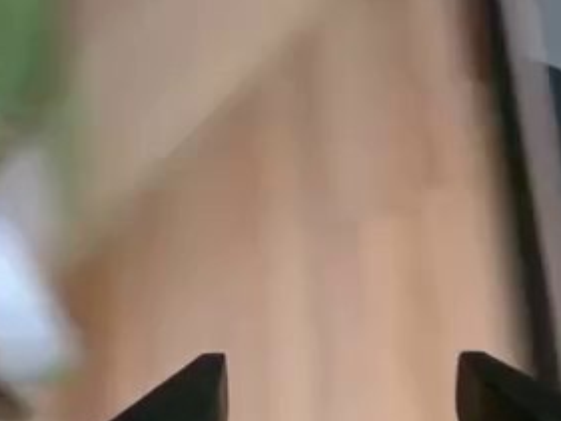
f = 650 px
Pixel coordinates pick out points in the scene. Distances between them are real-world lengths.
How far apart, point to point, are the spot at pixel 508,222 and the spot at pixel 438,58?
124mm

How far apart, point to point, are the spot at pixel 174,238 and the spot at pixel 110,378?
87mm

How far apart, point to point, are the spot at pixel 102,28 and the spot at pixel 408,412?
268mm

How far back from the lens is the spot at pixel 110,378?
350mm

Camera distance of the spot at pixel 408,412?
376mm

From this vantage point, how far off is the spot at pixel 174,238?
381mm

